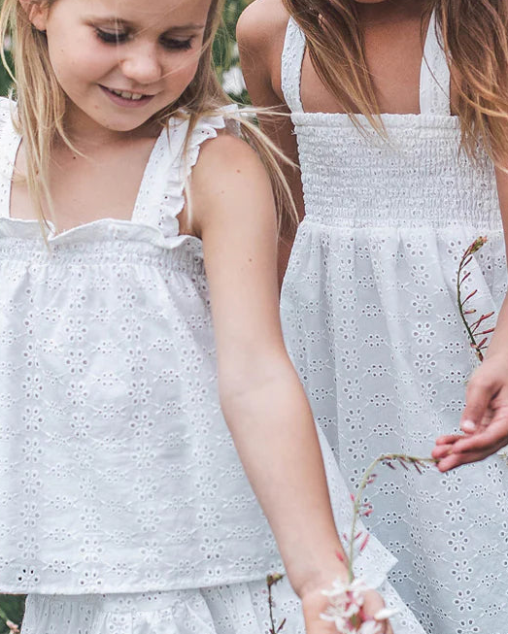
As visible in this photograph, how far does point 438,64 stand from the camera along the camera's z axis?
177cm

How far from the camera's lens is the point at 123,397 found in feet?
5.19

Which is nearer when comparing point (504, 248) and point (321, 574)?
point (321, 574)

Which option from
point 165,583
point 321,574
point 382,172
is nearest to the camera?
point 321,574

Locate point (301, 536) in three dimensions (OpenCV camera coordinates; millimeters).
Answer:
(50, 230, 1357)

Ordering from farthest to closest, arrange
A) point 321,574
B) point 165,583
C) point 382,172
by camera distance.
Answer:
1. point 382,172
2. point 165,583
3. point 321,574

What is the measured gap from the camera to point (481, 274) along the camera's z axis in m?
1.82

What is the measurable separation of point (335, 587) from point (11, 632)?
1164 millimetres

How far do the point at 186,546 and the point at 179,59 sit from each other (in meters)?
0.59

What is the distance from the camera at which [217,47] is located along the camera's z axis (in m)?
2.28

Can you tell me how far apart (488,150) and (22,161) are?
24.6 inches

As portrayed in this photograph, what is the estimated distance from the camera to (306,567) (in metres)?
1.34

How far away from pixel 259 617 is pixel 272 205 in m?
0.51

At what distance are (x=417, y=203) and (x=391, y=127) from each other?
0.11 metres

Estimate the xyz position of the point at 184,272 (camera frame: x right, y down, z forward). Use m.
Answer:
(-0.09, -0.06, 1.62)

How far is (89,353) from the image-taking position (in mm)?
1599

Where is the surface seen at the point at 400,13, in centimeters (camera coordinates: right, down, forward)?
(20, -42, 182)

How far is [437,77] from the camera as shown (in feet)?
5.83

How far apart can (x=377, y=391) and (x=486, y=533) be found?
0.83ft

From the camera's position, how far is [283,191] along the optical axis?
6.13 feet

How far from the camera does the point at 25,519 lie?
64.3 inches

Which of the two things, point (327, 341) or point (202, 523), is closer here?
point (202, 523)

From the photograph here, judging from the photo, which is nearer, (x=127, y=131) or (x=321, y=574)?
(x=321, y=574)
